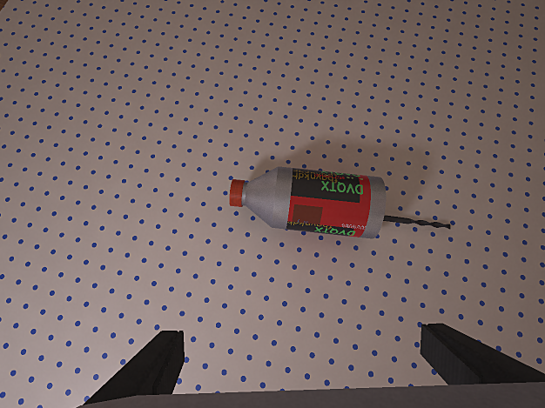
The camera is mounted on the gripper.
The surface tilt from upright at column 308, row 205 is 62 deg.
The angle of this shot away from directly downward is 18 deg.
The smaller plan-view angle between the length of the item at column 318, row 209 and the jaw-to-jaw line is 8 deg.
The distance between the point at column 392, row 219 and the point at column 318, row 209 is 11.1 cm.
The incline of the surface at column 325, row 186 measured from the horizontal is 9 deg.
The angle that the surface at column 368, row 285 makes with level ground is 0 deg.
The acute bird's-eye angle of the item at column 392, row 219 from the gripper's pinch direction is 9 deg.
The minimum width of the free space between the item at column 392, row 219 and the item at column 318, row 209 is 1.2 cm.
